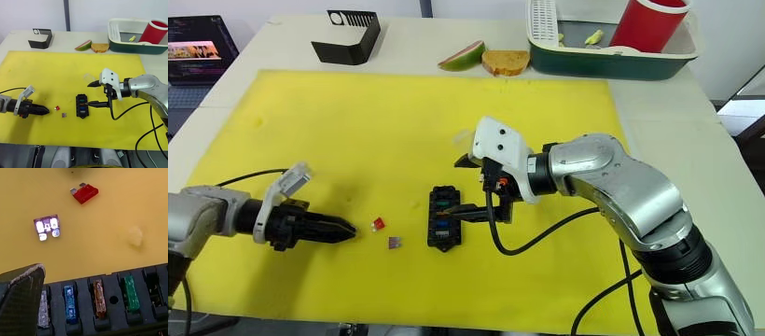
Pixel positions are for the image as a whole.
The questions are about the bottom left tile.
Which is at a greater distance from the camera, the point at (31, 232) or the point at (122, 295)?
I think the point at (31, 232).
how far away is the fuse box seen at (118, 315) from the camera in this shot
[cm] Roughly is fine.
Depth: 15 cm.
Is it the point at (29, 332) or the point at (161, 285) that's closer to the camera?
That would be the point at (29, 332).
the point at (21, 236) vs the point at (160, 289), which is further away
The point at (21, 236).
What is the depth value of the point at (41, 195) in cm? Roughly is fine.
I'd estimate 24 cm.
What's the straight distance from the fuse box seen at (118, 315) over to the point at (161, 285) in cm? Roughly is fine.
Roughly 3 cm.
